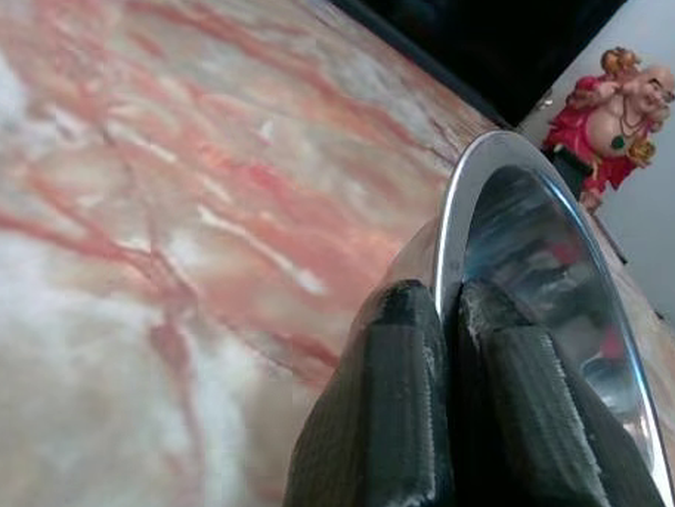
(1) How much further away from here is the spot at (257, 247) than the spot at (155, 358)? A rough figure will do. Tell me briefly.
Solution: It's 84 mm deeper.
(2) Please determine how far apart the bowl at (550, 263) and the spot at (164, 386) are. A rough figure will do. Tell me briefly.
Solution: Best guess: 137 mm.
(3) Is it the case that the spot at (210, 6) is closer to the camera than the spot at (613, 389)? (yes/no)
Solution: no
(4) Along the viewing direction, how far away is the bowl at (550, 263)? A rough figure will do. Tell me briefly.
Solution: The depth is 206 mm.
(5) The spot at (204, 59): more than 800 mm from the lens or not? (yes/no)
Solution: no
